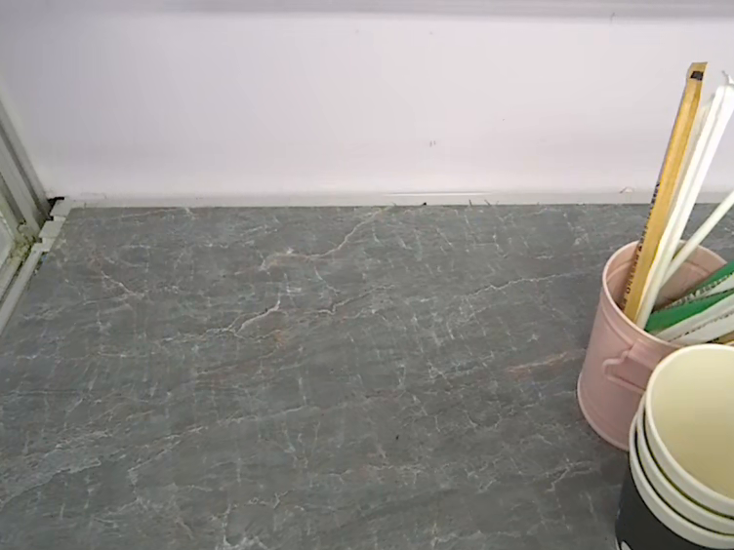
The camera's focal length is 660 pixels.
Depth to the pink straw cup at column 623, row 354, please. A rough figure will do. Reply in plain English. Somewhere near 40 centimeters.
Depth to the point at column 569, row 401, please. A rough figure will do. Reply in plain English. Somewhere near 48 centimeters.
Depth to the point at column 333, row 543, please. A rough figure will do. Reply in plain English. Somewhere near 43 centimeters.
Depth to the point at column 290, row 23, please. A rough figure will do. Reply in plain English. Somewhere near 58 centimeters.
